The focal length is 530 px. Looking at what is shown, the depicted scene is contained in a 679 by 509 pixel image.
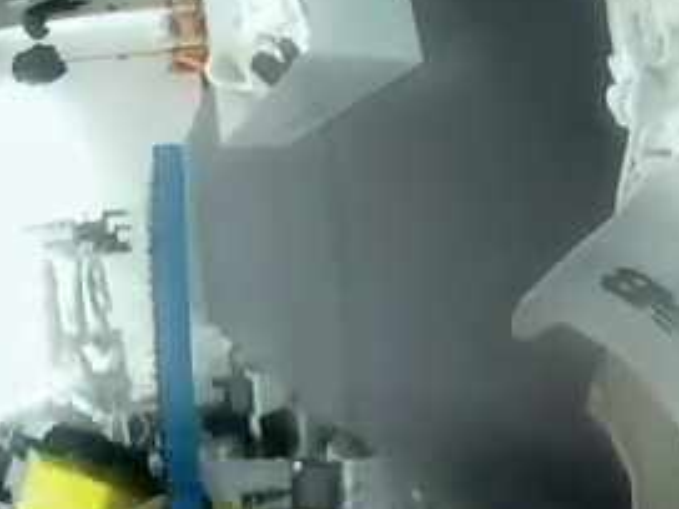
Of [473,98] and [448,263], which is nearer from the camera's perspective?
[473,98]

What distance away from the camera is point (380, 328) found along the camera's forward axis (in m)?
0.55

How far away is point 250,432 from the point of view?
3442 mm

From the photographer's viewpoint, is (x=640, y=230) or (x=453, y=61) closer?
(x=640, y=230)

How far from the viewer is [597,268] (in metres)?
0.10

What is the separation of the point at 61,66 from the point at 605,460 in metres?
4.94

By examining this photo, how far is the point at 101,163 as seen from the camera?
4388 mm

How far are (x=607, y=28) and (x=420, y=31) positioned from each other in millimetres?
193

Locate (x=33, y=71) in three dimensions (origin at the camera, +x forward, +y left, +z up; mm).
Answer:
(3963, 2615, 1744)

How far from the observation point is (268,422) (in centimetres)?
250.8

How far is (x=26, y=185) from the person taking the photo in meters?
4.12

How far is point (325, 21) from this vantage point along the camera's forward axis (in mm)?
377

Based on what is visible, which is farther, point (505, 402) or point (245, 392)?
point (245, 392)

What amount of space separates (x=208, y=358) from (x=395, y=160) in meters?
4.34

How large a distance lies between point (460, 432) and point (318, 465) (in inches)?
65.82

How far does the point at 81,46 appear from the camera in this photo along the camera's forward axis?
14.246 feet

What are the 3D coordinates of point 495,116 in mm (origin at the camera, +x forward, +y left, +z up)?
(344, -110, 94)
